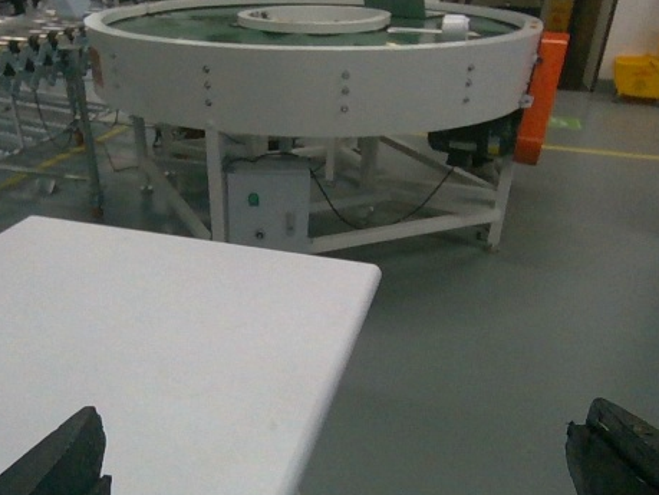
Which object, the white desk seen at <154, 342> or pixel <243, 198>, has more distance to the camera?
Pixel <243, 198>
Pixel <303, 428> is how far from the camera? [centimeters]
44.5 cm
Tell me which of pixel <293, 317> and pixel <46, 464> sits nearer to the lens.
Pixel <46, 464>
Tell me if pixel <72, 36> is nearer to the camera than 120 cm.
No
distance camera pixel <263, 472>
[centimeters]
40.2 cm
